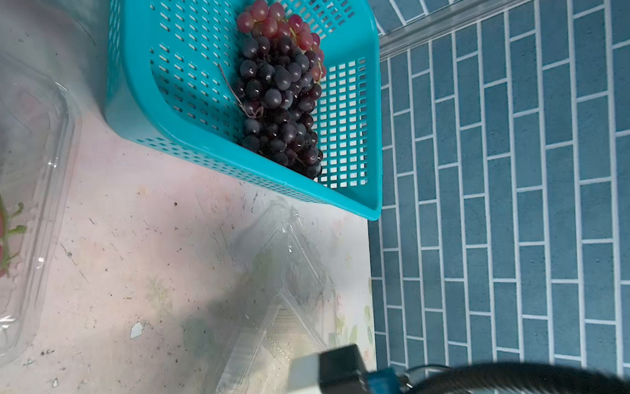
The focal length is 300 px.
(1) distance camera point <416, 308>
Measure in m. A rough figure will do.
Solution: Approximately 0.70 metres.
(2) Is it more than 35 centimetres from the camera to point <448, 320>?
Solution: Yes.
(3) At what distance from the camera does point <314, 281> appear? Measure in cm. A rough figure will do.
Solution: Approximately 46 centimetres.
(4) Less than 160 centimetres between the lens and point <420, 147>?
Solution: Yes.
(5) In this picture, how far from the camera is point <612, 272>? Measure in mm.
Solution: Approximately 563 millimetres.
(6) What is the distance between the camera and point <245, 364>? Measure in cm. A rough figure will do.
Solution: Approximately 31 centimetres.
